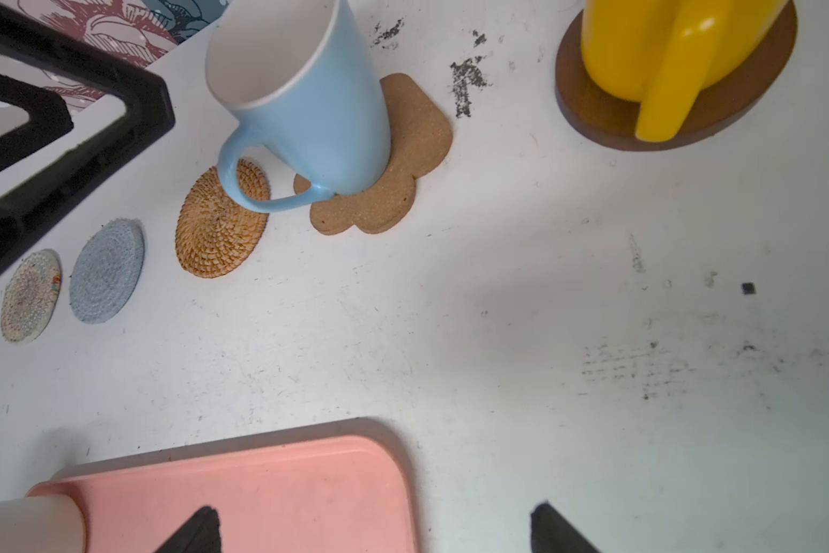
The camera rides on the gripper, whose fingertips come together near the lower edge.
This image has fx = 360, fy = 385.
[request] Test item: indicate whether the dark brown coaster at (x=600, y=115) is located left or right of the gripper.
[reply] right
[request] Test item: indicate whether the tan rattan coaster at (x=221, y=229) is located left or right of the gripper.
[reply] left
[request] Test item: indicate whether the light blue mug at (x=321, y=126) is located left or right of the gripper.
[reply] left
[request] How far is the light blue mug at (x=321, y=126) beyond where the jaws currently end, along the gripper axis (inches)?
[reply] ~6.1 in
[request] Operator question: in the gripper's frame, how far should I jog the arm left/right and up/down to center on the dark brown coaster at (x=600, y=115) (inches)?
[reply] 5.1 in to the right, 3.7 in up
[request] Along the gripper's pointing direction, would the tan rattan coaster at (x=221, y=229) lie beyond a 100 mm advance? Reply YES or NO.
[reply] YES
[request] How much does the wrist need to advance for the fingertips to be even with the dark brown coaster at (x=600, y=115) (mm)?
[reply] ~174 mm
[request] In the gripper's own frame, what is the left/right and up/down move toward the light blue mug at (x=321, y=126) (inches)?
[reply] 1.2 in to the left, 3.4 in up
